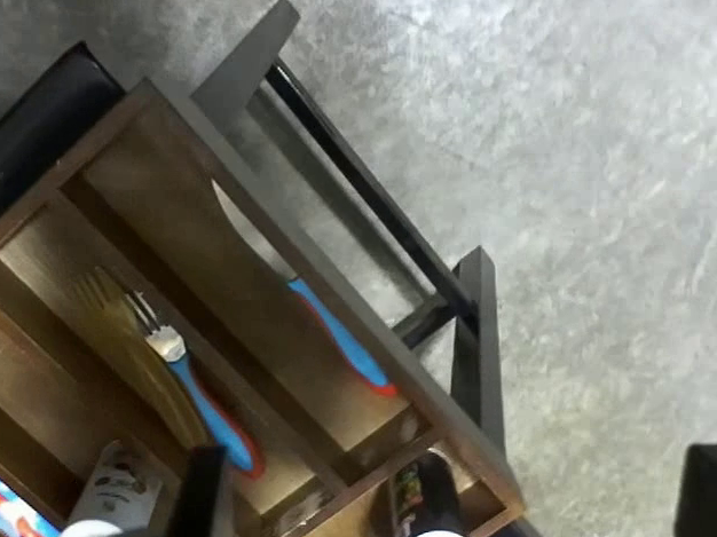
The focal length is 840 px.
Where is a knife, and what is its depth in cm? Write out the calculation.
Location: (349, 348)
Edge pixels: (212, 186), (390, 396)
Size in the image = √((390 − 212)² + (396 − 186)²) = 275 px
Real size ≈ 15.5 cm
Distance = focal length × real size / size in the image = 840 × 15.5 / 275 = 47.3 cm
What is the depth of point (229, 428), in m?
0.49
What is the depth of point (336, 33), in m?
1.07
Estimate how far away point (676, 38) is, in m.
1.06
